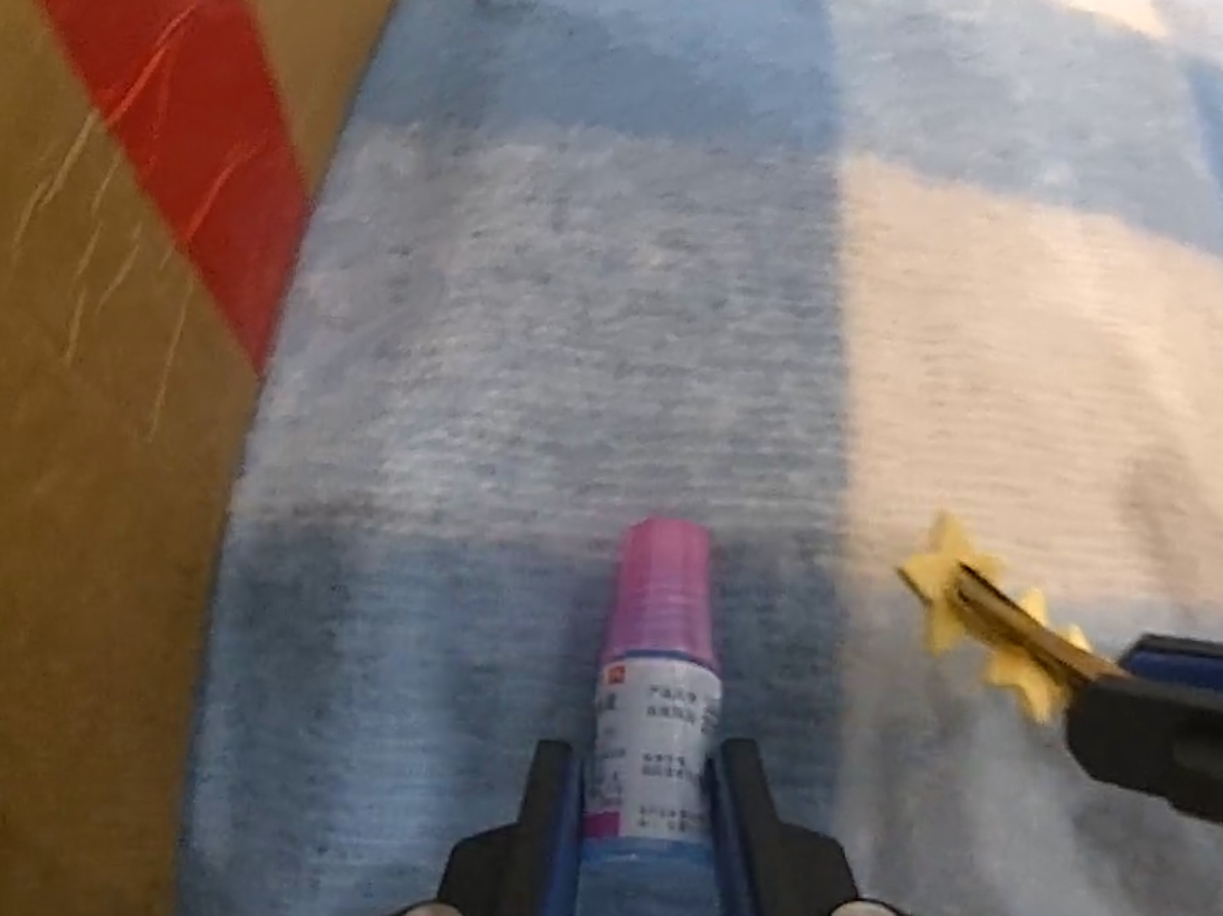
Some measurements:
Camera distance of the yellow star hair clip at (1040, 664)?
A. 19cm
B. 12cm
B. 12cm

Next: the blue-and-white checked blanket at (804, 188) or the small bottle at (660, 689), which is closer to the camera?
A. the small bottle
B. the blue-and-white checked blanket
A. the small bottle

